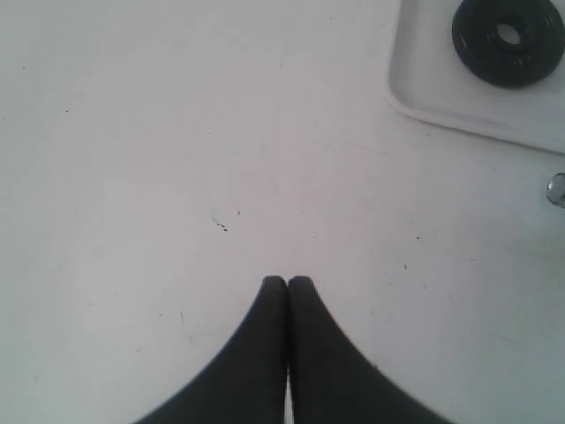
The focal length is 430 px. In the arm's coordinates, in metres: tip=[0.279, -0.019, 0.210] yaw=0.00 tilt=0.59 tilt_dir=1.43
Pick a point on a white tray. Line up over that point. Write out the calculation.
White tray: pixel (441, 79)
Going straight down, the gripper lands at: (255, 299)
Error right in the picture ≈ 0.154 m
Error up in the picture ≈ 0.181 m
Picture right, in the arm's axes = (cos(yaw), sin(yaw)) = (cos(0.00), sin(0.00)) = (1.000, 0.000)
Picture up, in the arm's axes = (-sin(yaw), cos(yaw)) = (0.000, 1.000)
Move = error right × picture right + error up × picture up = 0.154 × (1.000, 0.000) + 0.181 × (0.000, 1.000) = (0.154, 0.181) m
Target = tip + move = (0.279, -0.019) + (0.154, 0.181) = (0.433, 0.162) m
Length of the move = √(0.154² + 0.181²) = 0.238 m
Already lined up (within 0.02 m)? 0.238 ≥ 0.02, so no
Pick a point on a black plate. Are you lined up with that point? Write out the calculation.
Black plate: pixel (508, 38)
Going straight down, the gripper lands at: (255, 299)
Error right in the picture ≈ 0.210 m
Error up in the picture ≈ 0.217 m
Picture right, in the arm's axes = (cos(yaw), sin(yaw)) = (cos(0.00), sin(0.00)) = (1.000, 0.000)
Picture up, in the arm's axes = (-sin(yaw), cos(yaw)) = (0.000, 1.000)
Move = error right × picture right + error up × picture up = 0.210 × (1.000, 0.000) + 0.217 × (0.000, 1.000) = (0.210, 0.217) m
Target = tip + move = (0.279, -0.019) + (0.210, 0.217) = (0.489, 0.198) m
Length of the move = √(0.210² + 0.217²) = 0.302 m
Lined up (within 0.02 m)? 0.302 ≥ 0.02, so no
